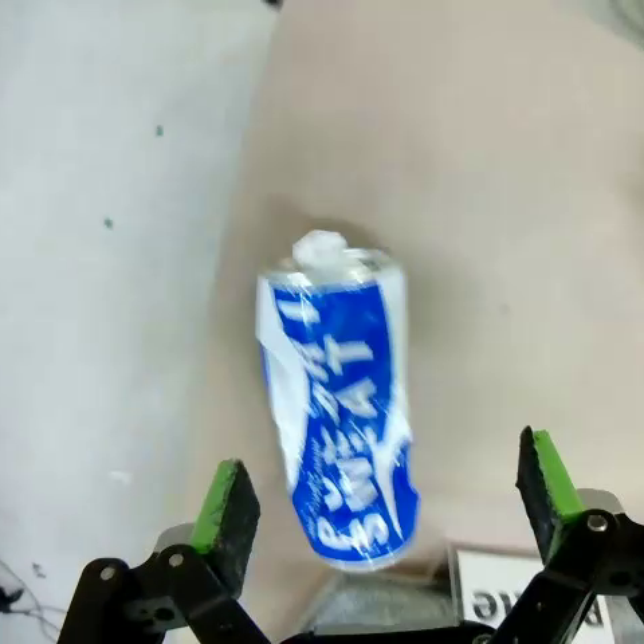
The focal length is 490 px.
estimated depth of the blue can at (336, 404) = 17.5 cm
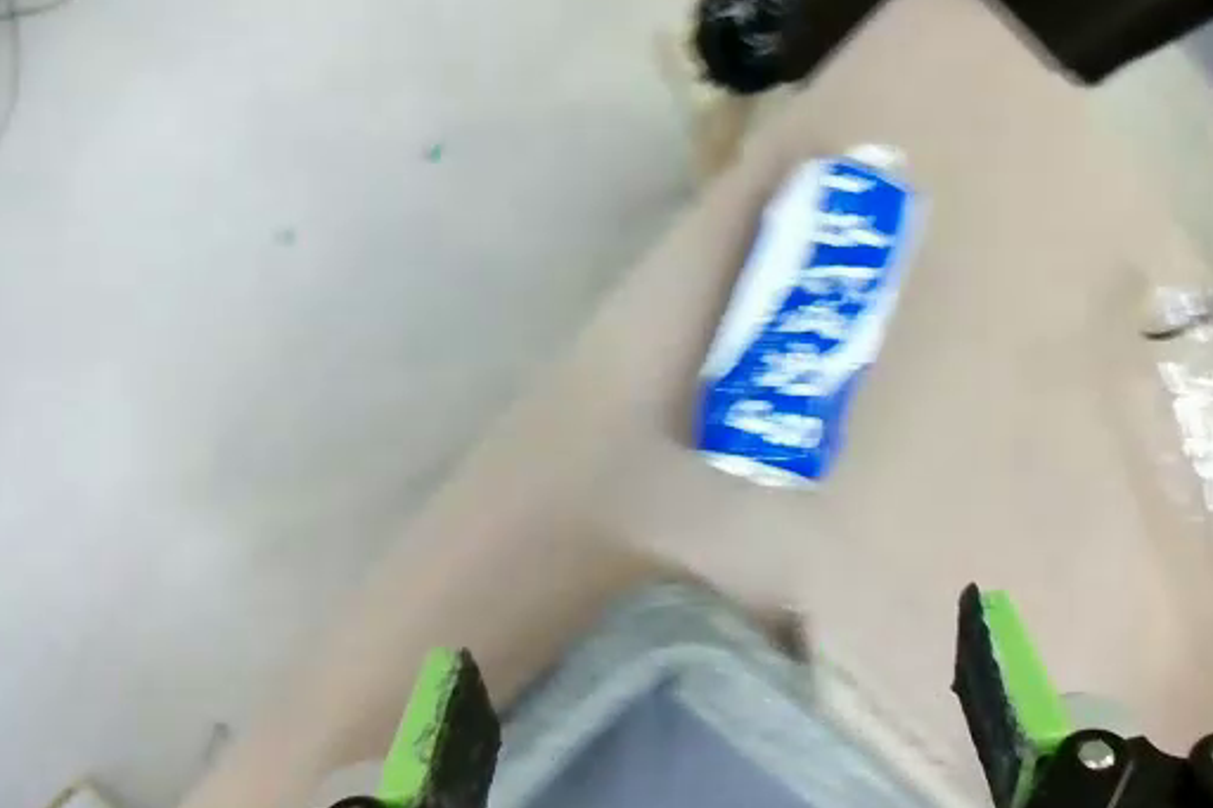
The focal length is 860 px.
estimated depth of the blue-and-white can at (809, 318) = 32.2 cm
